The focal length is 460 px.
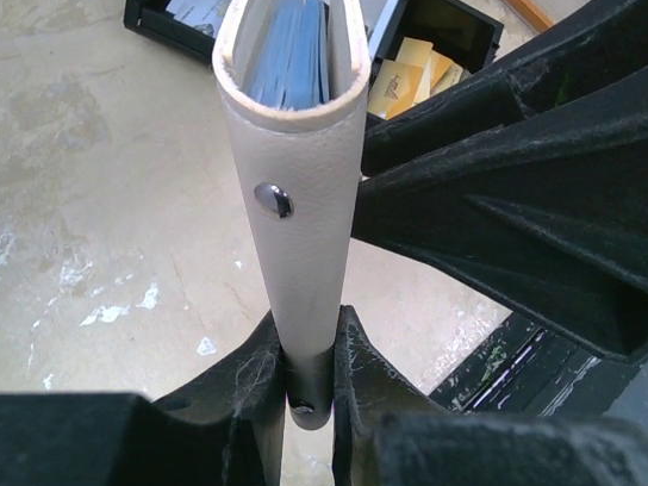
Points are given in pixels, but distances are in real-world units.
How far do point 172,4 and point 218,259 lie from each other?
0.281 m

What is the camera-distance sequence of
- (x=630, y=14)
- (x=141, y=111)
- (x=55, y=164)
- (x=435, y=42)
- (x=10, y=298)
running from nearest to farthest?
(x=630, y=14), (x=10, y=298), (x=55, y=164), (x=141, y=111), (x=435, y=42)

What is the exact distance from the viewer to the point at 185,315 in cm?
44.5

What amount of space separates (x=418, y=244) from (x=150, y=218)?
393 millimetres

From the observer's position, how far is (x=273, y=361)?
3.88 inches

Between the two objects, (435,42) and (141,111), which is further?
(435,42)

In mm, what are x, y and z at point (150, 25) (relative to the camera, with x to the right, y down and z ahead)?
(-174, -218, 466)

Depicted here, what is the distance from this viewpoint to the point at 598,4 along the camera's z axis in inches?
4.08

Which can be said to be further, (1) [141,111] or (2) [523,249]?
(1) [141,111]

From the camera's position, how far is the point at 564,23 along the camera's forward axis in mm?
108

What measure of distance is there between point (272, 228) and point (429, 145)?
7.1 centimetres

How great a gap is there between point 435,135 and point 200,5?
1.541 feet

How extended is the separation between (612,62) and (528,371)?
1.536ft

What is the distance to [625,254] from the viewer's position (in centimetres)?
9.6

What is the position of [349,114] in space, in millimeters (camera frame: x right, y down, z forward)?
(3, -17, 61)

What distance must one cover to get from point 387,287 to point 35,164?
1.206 feet

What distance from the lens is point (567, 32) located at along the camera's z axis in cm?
10.4

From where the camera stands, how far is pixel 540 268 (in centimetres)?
11.1

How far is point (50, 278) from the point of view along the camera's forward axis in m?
0.428

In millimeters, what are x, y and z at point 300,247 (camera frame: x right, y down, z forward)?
(-4, 1, 77)

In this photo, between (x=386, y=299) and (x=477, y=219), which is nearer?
(x=477, y=219)

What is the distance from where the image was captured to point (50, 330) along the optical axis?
1.375ft

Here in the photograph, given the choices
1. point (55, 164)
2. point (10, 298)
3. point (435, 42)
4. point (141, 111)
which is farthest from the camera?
point (435, 42)
